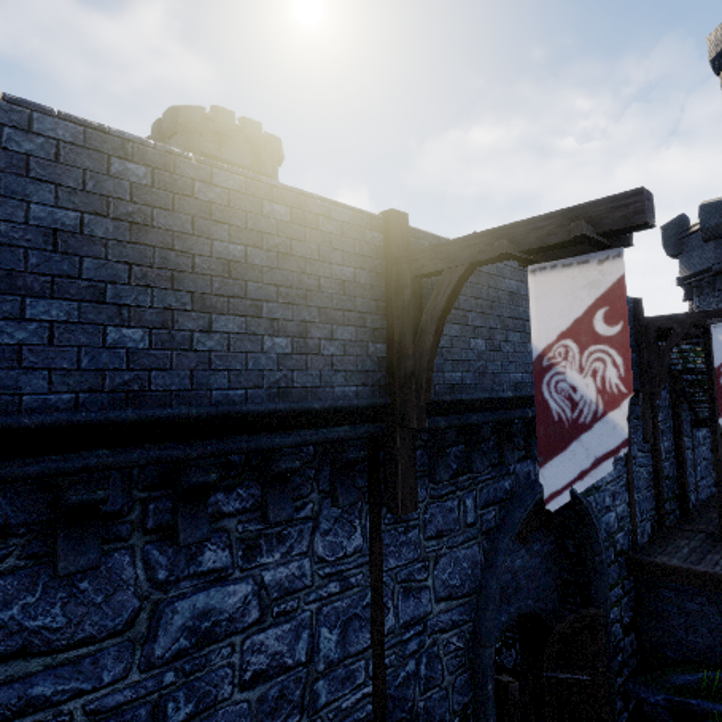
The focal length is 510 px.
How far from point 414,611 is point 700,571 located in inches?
343

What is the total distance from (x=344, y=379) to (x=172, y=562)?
260 cm

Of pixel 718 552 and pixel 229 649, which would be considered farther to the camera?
pixel 718 552

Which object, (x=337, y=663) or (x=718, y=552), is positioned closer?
(x=337, y=663)

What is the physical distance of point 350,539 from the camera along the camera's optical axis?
6.82 meters

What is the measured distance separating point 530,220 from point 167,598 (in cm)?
529

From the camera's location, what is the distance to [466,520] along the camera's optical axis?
339 inches

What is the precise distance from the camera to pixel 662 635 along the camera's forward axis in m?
13.1

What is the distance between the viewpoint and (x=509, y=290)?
9.11 m

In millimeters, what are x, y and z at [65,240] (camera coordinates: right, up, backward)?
(-2379, 987, -4321)

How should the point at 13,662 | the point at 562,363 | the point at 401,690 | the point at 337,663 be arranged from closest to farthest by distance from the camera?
1. the point at 13,662
2. the point at 562,363
3. the point at 337,663
4. the point at 401,690

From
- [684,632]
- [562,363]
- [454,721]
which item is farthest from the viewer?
[684,632]

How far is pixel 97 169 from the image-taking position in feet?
14.8

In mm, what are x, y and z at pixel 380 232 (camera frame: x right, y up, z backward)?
(289, 1742, -6824)

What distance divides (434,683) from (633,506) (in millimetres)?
8747

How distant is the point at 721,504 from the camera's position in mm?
13726

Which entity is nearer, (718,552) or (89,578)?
(89,578)

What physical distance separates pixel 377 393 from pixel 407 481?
1205 millimetres

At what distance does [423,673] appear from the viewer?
25.2 ft

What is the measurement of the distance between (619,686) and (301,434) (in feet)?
39.4

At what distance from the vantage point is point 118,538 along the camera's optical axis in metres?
4.96

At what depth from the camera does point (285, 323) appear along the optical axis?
571cm

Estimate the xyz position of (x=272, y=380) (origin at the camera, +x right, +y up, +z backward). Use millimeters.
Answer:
(-924, -202, -5563)
